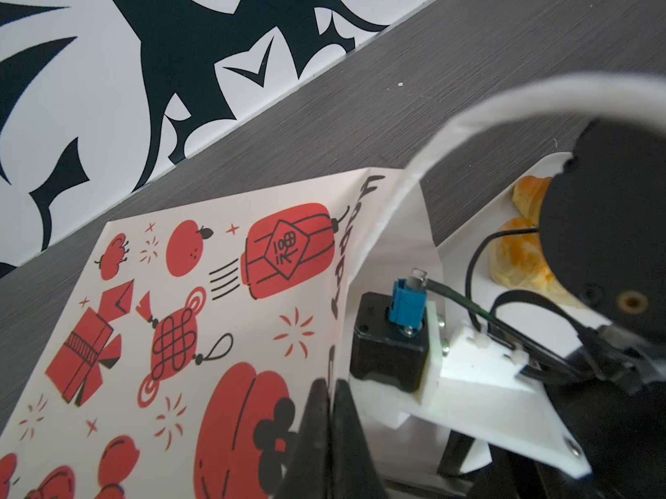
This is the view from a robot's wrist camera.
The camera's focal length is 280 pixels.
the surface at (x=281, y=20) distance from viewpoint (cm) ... 38.2
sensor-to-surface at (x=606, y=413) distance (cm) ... 11.1
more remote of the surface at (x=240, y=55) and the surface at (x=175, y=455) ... surface at (x=240, y=55)
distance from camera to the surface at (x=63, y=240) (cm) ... 37.9
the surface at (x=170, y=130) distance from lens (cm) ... 39.6
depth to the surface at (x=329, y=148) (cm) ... 37.7
